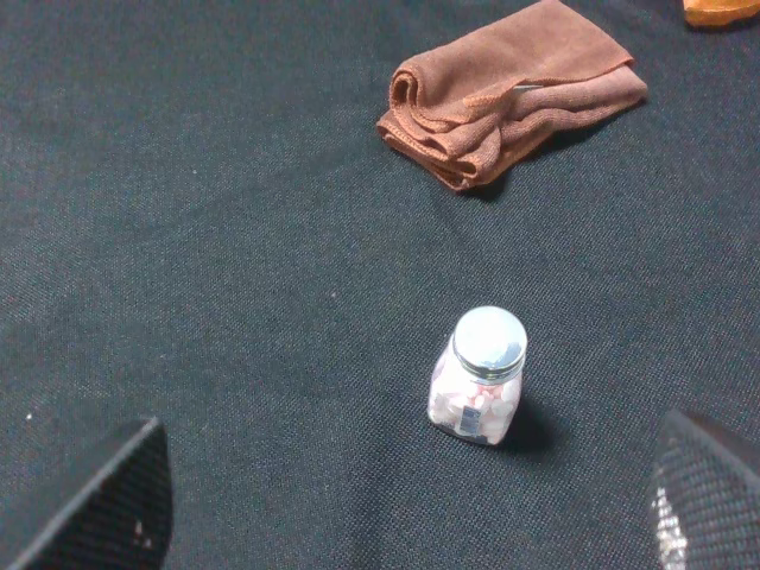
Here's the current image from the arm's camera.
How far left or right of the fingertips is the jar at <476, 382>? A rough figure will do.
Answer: 4 centimeters to the right
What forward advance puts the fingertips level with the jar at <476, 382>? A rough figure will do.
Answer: 17 centimeters
